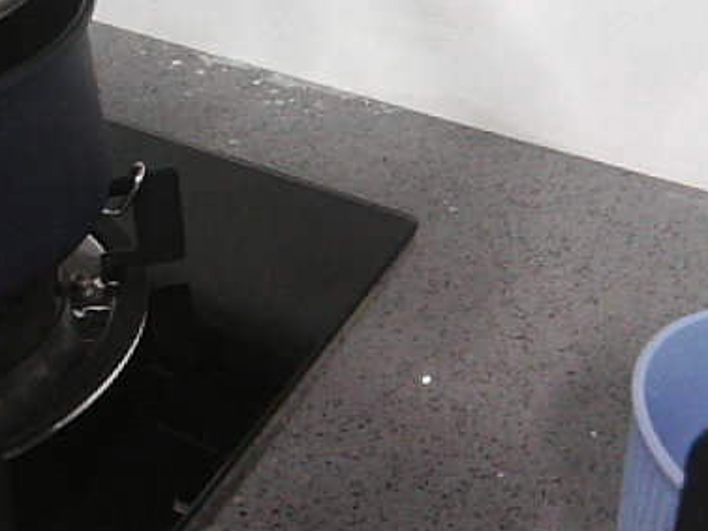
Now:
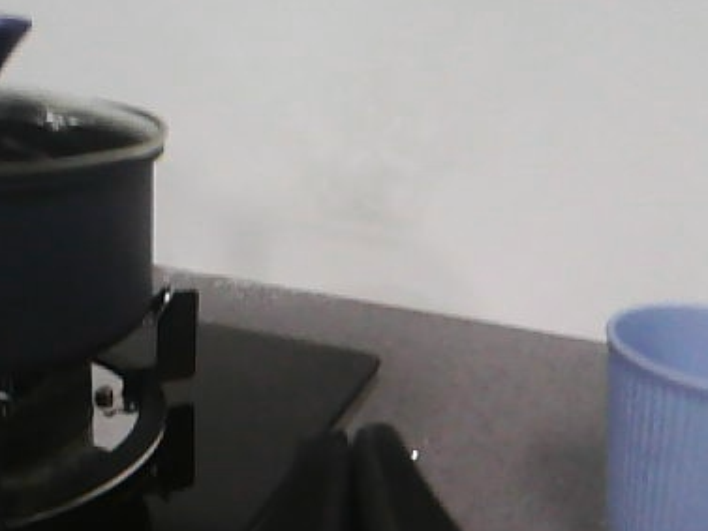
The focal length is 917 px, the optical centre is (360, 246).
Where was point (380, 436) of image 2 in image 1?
on the gripper
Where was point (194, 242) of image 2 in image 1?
[228, 26]
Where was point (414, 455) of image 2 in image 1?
[424, 381]
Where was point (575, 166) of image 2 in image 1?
out of view
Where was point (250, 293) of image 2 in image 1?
[289, 102]
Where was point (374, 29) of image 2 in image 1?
out of view
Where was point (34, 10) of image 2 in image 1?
out of view
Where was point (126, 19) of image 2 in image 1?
out of view
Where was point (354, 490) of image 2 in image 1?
on the gripper
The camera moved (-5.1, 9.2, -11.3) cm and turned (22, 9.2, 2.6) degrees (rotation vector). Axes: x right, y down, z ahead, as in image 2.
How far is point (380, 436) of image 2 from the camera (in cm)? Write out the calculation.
Match in image 1: it moves with the camera, so can't triangulate
Estimated depth ≈ 10.9 cm
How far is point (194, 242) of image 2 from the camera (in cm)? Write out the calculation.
Match in image 1: (228, 26)
Lens distortion: small
Without the rotation = (228, 26) rotated by (-22, -9.2, -2.6) degrees = (72, 392)
Disparity in y = 392 − 242 = 150 px
Pixels from centre = 392 − 246 = 146 px
Depth = (focal length × move down − pixels from centre × move ahead) ÷ disparity = (917 × 9.2 − 146 × (-11.3)) ÷ 150 = (8436.4 − (-1649.8)) ÷ 150 = 10086.2 ÷ 150 = 67.2 cm
